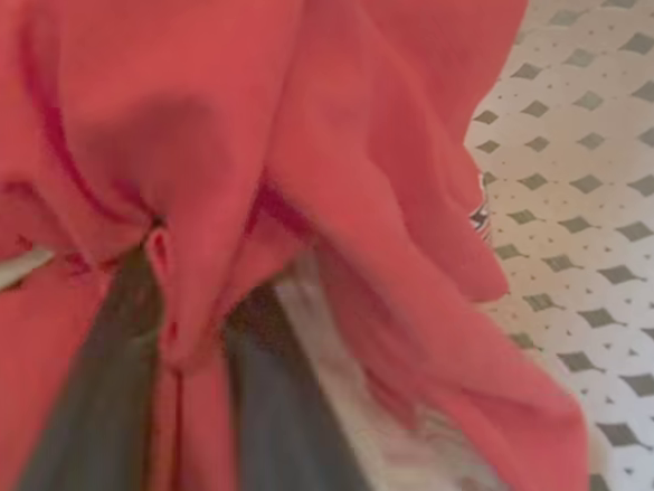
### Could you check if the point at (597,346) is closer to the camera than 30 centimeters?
yes

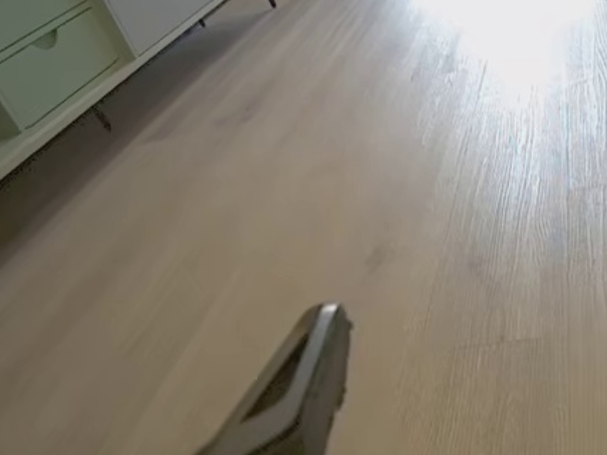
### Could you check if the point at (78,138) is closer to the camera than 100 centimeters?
no

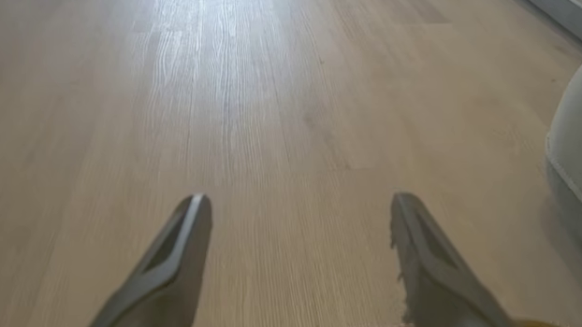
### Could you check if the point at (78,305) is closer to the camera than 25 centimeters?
no

